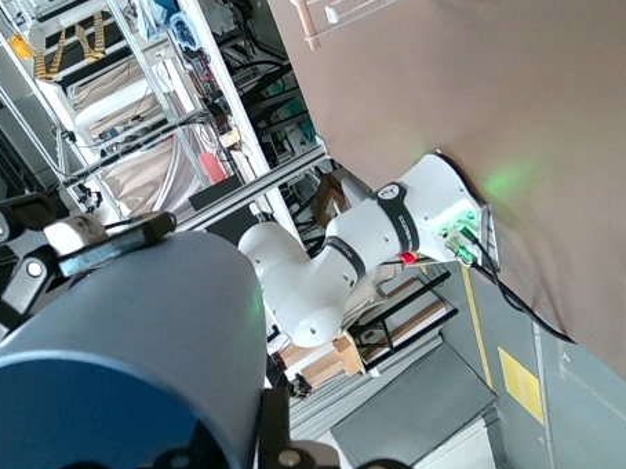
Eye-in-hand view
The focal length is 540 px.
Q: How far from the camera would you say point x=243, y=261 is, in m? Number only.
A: 0.196
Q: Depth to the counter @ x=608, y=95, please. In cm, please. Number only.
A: 57.7
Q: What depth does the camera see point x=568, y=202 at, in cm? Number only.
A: 73.4
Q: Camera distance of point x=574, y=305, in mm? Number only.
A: 858
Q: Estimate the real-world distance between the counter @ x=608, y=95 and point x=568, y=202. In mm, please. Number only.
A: 190
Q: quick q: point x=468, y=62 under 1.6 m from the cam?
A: yep
